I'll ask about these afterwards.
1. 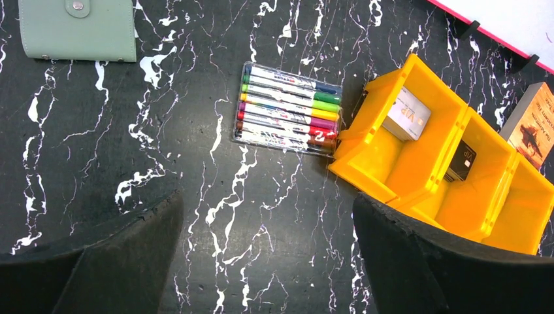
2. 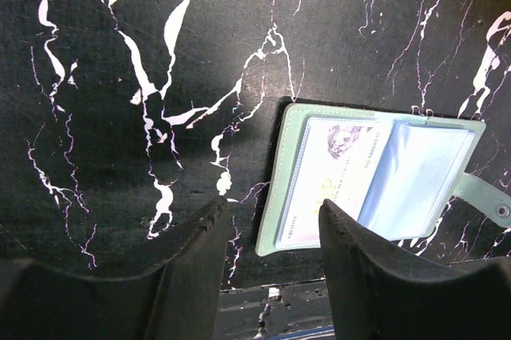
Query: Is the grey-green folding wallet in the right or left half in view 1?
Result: Left
